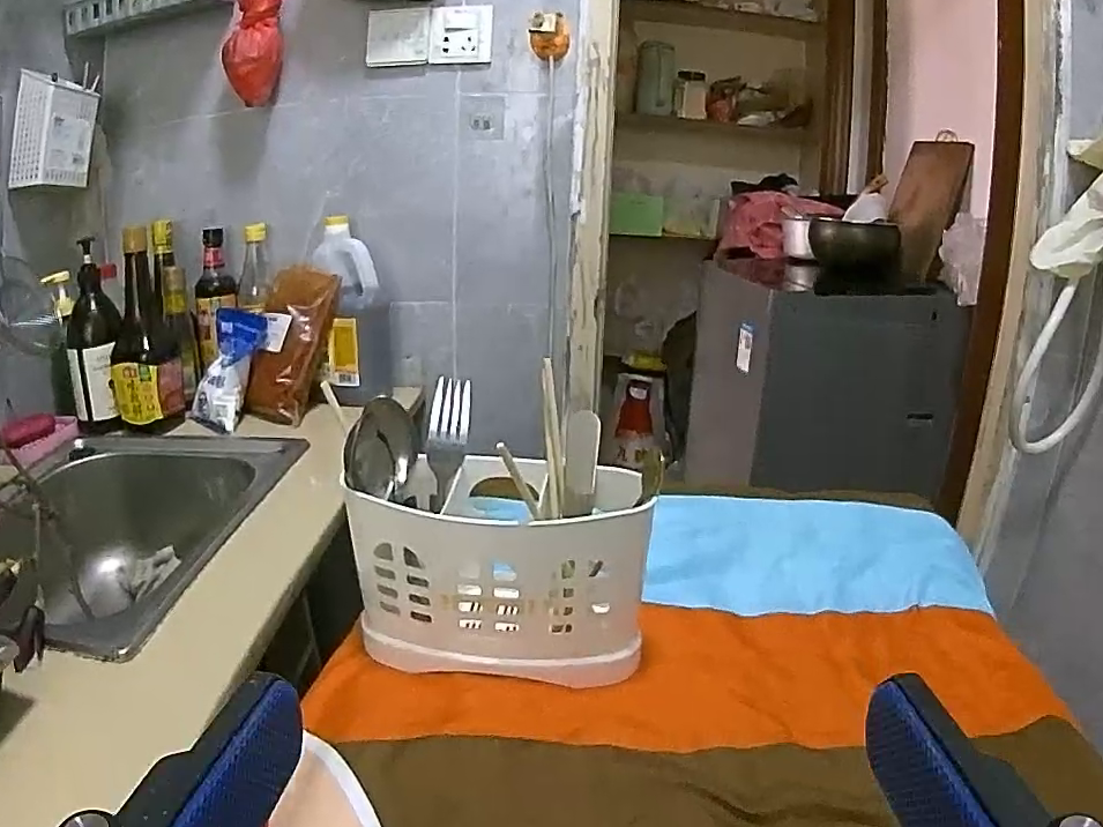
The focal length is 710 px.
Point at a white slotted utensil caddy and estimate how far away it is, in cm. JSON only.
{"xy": [460, 591], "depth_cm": 41.6}
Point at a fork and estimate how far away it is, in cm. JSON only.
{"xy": [447, 436], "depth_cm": 45.1}
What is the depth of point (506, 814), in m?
0.34
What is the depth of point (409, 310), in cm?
97.6
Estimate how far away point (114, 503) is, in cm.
76.9
